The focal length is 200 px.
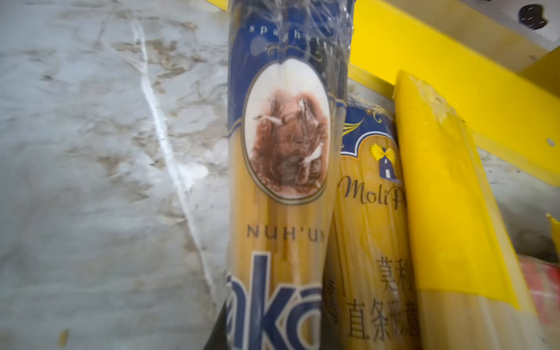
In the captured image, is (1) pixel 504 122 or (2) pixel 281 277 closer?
(2) pixel 281 277

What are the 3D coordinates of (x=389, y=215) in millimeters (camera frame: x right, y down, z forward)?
(62, 16, 106)

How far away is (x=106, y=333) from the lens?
0.10m

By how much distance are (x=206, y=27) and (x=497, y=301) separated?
24.3cm

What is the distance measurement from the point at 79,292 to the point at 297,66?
0.14 m

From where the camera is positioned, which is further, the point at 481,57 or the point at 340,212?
the point at 481,57

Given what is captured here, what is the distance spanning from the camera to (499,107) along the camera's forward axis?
19.8 cm

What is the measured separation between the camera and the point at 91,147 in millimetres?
120

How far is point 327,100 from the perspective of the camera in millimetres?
74

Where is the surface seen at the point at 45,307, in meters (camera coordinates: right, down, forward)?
(-0.111, 0.056, 0.094)

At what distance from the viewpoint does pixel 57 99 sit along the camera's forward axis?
125 mm

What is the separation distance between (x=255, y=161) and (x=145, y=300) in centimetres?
9.6

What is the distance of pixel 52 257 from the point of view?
100 mm

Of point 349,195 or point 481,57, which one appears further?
point 481,57

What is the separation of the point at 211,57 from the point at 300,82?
123 millimetres

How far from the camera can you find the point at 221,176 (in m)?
0.13

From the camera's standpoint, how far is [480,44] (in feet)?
0.73

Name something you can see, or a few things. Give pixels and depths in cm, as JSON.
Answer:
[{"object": "dark blue bag", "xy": [281, 136], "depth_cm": 6.6}, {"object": "Moli-branded pack", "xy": [369, 194], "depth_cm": 10.9}]
